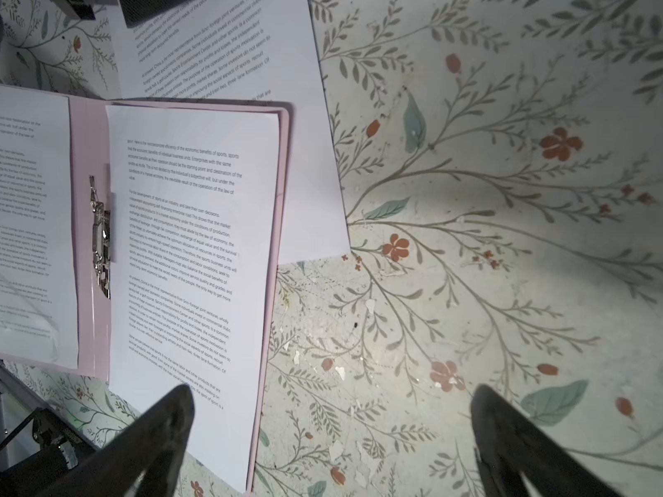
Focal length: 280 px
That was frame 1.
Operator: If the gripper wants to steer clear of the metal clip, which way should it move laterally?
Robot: right
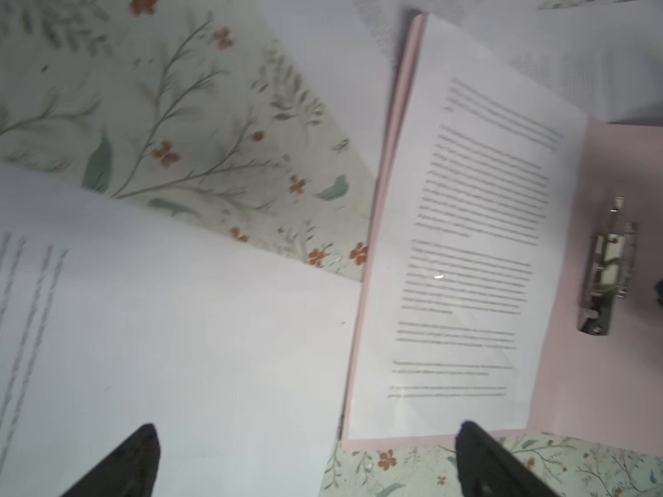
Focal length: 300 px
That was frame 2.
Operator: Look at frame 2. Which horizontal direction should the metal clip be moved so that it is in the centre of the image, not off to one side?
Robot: left
